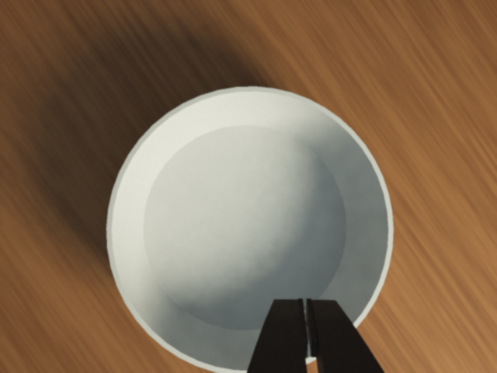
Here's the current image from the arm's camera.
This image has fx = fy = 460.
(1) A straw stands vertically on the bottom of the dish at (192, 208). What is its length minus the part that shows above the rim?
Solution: 3.4cm
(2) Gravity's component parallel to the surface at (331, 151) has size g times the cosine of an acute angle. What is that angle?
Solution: 23°
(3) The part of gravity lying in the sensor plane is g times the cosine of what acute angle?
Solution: 84°
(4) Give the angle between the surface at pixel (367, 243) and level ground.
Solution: 74°
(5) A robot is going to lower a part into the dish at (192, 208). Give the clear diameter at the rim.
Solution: 12.7cm
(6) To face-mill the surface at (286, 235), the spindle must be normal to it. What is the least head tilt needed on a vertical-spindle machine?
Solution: 0°
